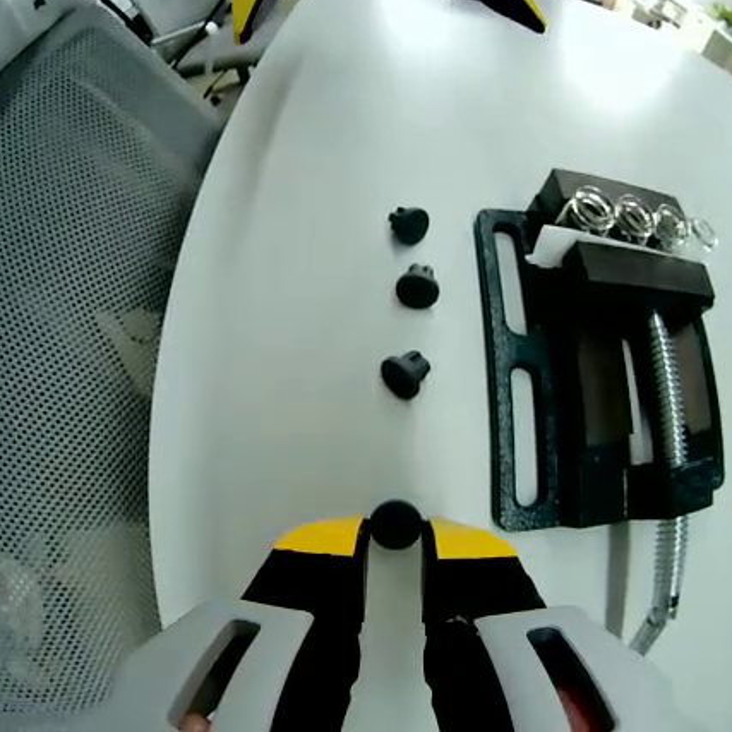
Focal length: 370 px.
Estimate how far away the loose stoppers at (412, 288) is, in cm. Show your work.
Physical span ≈ 1.8 cm
Opposite edges: (395, 288), (438, 288)
Span in pixels = 438 - 395 = 43 px
Distance = focal length * physical span / span in pixels = 370 * 1.8 / 43 = 15.5 cm
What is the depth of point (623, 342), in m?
0.132
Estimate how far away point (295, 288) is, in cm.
16.8
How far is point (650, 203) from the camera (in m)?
0.131
